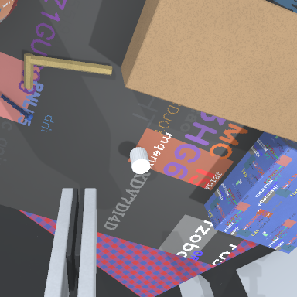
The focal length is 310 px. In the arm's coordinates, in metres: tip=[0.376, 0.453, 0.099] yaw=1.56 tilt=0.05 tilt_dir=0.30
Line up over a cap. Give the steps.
Cap: at (139, 160)
Where the gripper would land: (86, 90)
Offset right in the image ≈ 0.045 m
Offset up in the image ≈ -0.059 m
Image right, in the arm's axes = (cos(yaw), sin(yaw)) = (cos(1.56), sin(1.56)) = (0.011, 1.000)
Image up, in the arm's axes = (-sin(yaw), cos(yaw)) = (-1.000, 0.011)
Move = offset right × image right + offset up × image up = 0.045 × (0.011, 1.000) + (-0.059) × (-1.000, 0.011) = (0.059, 0.044) m
Goal = tip + move = (0.376, 0.453) + (0.059, 0.044) = (0.435, 0.497) m
Distance to move = √(0.059² + 0.044²) = 0.074 m
Lined up to begin with (within 0.02 m)? 0.074 ≥ 0.02, so no
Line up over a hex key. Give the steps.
Hex key: at (59, 64)
Where the gripper would land: (86, 90)
Offset right in the image ≈ -0.021 m
Offset up in the image ≈ 0.025 m
Image right, in the arm's axes = (cos(yaw), sin(yaw)) = (cos(1.56), sin(1.56)) = (0.011, 1.000)
Image up, in the arm's axes = (-sin(yaw), cos(yaw)) = (-1.000, 0.011)
Move = offset right × image right + offset up × image up = -0.021 × (0.011, 1.000) + 0.025 × (-1.000, 0.011) = (-0.025, -0.021) m
Goal = tip + move = (0.376, 0.453) + (-0.025, -0.021) = (0.351, 0.432) m
Distance to move = √((-0.025)² + (-0.021)²) = 0.033 m
Lined up to begin with (within 0.02 m)? 0.033 ≥ 0.02, so no
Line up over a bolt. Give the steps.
Bolt: at (17, 107)
Where the gripper would land: (86, 90)
Offset right in the image ≈ -0.060 m
Offset up in the image ≈ -0.013 m
Image right, in the arm's axes = (cos(yaw), sin(yaw)) = (cos(1.56), sin(1.56)) = (0.011, 1.000)
Image up, in the arm's axes = (-sin(yaw), cos(yaw)) = (-1.000, 0.011)
Move = offset right × image right + offset up × image up = -0.060 × (0.011, 1.000) + (-0.013) × (-1.000, 0.011) = (0.012, -0.060) m
Goal = tip + move = (0.376, 0.453) + (0.012, -0.060) = (0.388, 0.393) m
Distance to move = √(0.012² + (-0.060)²) = 0.061 m
Lined up to begin with (within 0.02 m)? 0.061 ≥ 0.02, so no
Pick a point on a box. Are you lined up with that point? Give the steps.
Box: at (222, 60)
Where the gripper would land: (86, 90)
Offset right in the image ≈ 0.092 m
Offset up in the image ≈ 0.037 m
Image right, in the arm's axes = (cos(yaw), sin(yaw)) = (cos(1.56), sin(1.56)) = (0.011, 1.000)
Image up, in the arm's axes = (-sin(yaw), cos(yaw)) = (-1.000, 0.011)
Move = offset right × image right + offset up × image up = 0.092 × (0.011, 1.000) + 0.037 × (-1.000, 0.011) = (-0.036, 0.092) m
Goal = tip + move = (0.376, 0.453) + (-0.036, 0.092) = (0.340, 0.545) m
Distance to move = √((-0.036)² + 0.092²) = 0.099 m
Lined up (within 0.02 m)? 0.099 ≥ 0.02, so no
